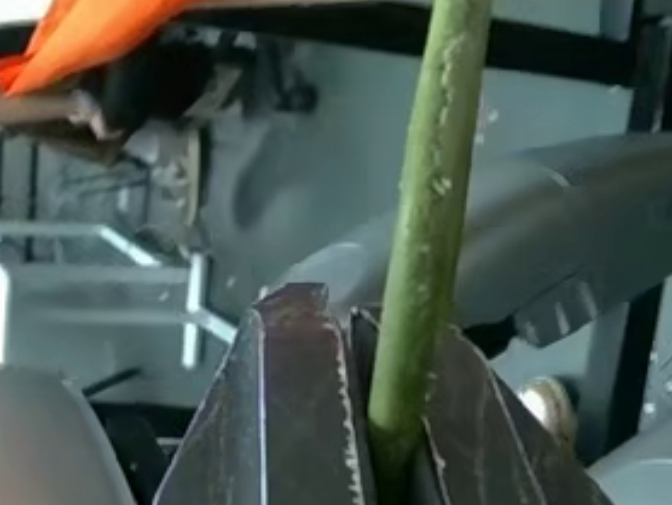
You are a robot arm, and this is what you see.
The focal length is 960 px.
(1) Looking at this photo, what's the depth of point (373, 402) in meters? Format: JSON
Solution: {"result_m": 0.070}
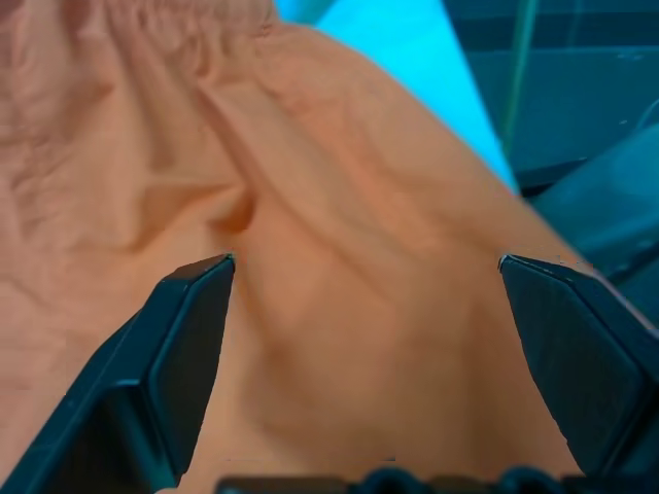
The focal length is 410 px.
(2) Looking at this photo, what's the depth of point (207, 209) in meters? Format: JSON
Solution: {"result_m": 0.169}
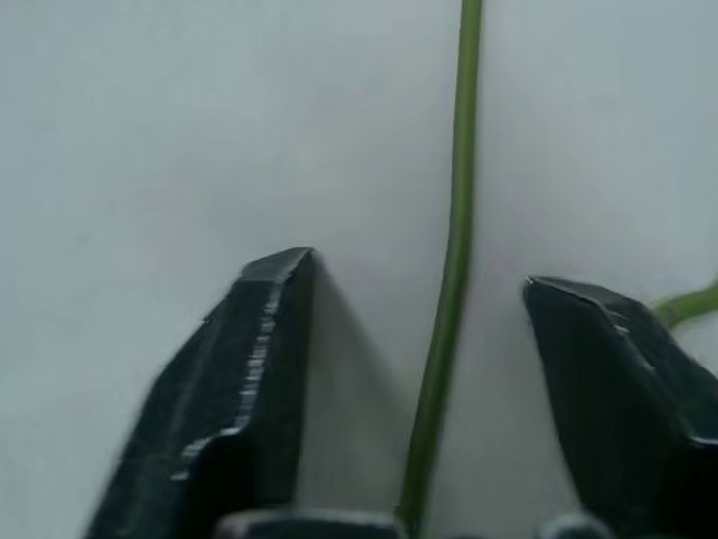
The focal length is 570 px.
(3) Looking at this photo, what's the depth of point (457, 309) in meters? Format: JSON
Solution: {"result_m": 0.101}
